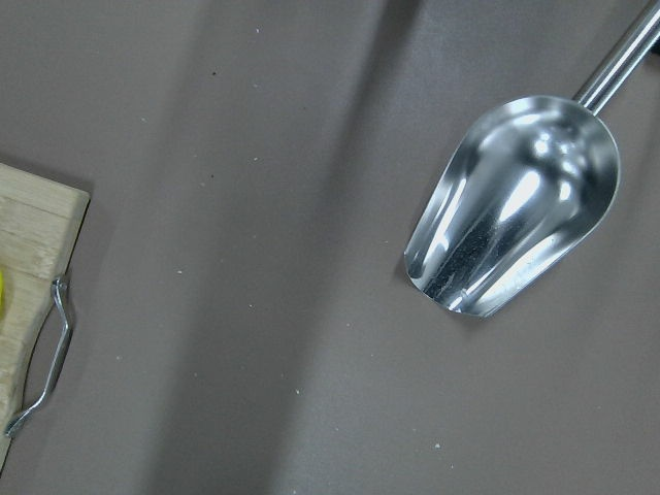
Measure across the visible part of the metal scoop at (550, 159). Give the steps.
True span ~ 9.3 cm
Edges: (503, 104), (601, 219)
Span in pixels = sqrt((601 - 503)**2 + (219 - 104)**2) = 151 px
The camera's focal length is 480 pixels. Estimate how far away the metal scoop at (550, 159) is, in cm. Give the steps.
Distance = focal length * true span / span in pixels = 480 * 9.3 / 151 = 29.6 cm
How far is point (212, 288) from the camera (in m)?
0.336
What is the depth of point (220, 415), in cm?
33.3
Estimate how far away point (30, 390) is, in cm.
33.7
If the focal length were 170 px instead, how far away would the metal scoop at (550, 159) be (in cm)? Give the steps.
Distance = focal length * true span / span in pixels = 170 * 9.3 / 151 = 10.5 cm
